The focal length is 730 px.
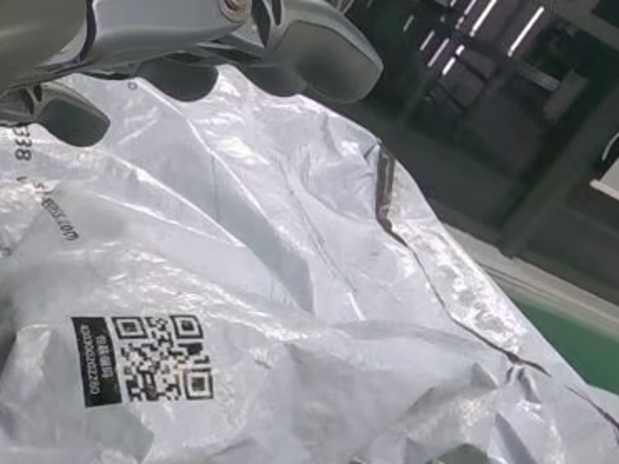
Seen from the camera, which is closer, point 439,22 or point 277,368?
point 277,368

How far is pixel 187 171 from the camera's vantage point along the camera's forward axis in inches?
12.32

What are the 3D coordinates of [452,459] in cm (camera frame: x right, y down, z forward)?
(4.9, 8.0, 26.0)

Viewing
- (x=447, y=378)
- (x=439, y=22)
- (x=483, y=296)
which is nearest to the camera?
(x=447, y=378)

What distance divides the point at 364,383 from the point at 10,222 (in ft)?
0.37

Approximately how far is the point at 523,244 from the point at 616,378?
1.93 meters

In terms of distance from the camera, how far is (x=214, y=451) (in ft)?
0.54

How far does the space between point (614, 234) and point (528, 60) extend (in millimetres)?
803

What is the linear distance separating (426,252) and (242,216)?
20.3cm

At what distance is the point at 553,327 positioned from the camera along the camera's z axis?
3.739 feet

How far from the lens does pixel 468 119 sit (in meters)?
2.89

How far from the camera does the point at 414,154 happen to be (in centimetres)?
293.9

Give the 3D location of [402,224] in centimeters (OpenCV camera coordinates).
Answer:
(6.0, -0.4, 50.5)

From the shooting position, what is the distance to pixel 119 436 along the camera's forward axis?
0.15 m

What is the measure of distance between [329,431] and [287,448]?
0.59 inches

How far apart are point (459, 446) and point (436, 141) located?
2.73 m

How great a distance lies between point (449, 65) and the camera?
2805 millimetres

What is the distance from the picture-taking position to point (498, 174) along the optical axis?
9.787ft

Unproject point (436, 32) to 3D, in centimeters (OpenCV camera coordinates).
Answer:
(43.7, -71.3, 275.2)

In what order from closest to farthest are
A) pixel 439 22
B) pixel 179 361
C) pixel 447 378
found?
pixel 179 361, pixel 447 378, pixel 439 22

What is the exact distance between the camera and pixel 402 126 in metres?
2.89

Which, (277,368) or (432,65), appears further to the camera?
(432,65)
